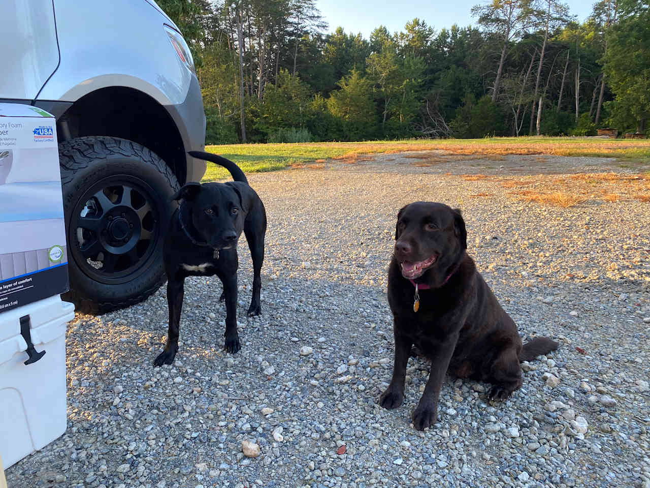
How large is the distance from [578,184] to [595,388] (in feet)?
24.8

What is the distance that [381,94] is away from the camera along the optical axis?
49281 millimetres

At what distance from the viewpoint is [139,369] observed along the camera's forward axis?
266 centimetres

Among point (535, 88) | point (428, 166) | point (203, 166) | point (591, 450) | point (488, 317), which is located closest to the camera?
point (591, 450)

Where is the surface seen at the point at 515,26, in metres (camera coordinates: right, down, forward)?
(20.70, -23.69, 46.50)

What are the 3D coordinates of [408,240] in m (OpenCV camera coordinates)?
(0.43, -0.02, 2.20)

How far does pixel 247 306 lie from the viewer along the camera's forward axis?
12.0 ft

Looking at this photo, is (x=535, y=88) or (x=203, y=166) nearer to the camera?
(x=203, y=166)

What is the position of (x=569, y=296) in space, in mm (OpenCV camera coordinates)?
(2159, 465, 3779)

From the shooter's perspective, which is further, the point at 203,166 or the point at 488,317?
the point at 203,166

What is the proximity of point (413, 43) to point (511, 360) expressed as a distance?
60.7 meters

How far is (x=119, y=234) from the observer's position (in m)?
2.89

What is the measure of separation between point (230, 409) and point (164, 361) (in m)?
0.67

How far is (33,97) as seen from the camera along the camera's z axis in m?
2.25

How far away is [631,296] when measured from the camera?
146 inches

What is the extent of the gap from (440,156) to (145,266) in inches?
530

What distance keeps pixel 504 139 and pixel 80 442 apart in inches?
1033

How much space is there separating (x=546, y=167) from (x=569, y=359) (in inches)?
398

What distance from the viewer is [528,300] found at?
3.77 metres

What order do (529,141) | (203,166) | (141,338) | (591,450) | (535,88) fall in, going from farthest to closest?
1. (535,88)
2. (529,141)
3. (203,166)
4. (141,338)
5. (591,450)

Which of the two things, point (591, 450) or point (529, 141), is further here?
point (529, 141)

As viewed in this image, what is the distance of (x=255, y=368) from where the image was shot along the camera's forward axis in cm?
275

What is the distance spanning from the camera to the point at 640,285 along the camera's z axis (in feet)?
12.8
